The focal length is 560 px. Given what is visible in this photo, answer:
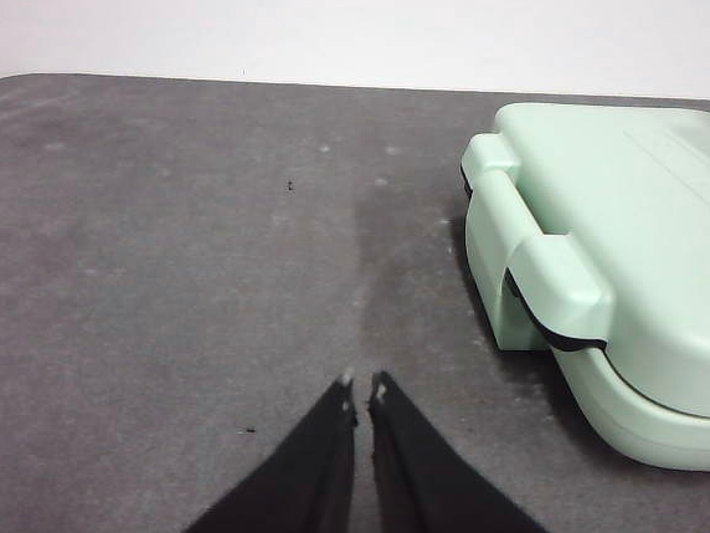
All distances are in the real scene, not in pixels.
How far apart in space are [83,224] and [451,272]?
9.98 inches

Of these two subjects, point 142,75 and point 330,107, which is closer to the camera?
point 330,107

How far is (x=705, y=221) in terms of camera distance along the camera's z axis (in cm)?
25.2

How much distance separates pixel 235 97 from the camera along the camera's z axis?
0.633 meters

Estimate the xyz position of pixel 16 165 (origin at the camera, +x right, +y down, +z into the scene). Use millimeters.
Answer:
(-274, -82, 463)

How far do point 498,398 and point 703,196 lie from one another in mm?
140

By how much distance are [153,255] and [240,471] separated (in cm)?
17.7

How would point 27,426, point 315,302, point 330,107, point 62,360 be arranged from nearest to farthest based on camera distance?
point 27,426
point 62,360
point 315,302
point 330,107

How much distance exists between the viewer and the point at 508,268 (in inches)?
10.77

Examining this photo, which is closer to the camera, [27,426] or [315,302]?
[27,426]

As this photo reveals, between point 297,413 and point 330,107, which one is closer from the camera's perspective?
point 297,413

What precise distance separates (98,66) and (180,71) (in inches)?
3.69

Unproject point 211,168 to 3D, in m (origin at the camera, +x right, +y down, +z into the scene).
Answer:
(-0.121, -0.083, 0.479)

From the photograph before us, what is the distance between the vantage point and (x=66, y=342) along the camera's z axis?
0.297 m

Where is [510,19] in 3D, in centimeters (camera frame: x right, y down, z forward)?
(18.2, -28.9, 65.3)

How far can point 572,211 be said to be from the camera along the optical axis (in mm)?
265

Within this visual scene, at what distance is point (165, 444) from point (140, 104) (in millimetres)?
452

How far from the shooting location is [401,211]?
432 millimetres

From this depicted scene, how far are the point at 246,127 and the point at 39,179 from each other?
0.635 feet

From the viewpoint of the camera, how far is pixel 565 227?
26.4cm

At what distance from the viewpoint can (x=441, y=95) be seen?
26.72 inches

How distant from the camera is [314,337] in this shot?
310 millimetres

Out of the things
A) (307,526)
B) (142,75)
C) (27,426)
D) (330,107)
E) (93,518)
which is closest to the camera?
(307,526)
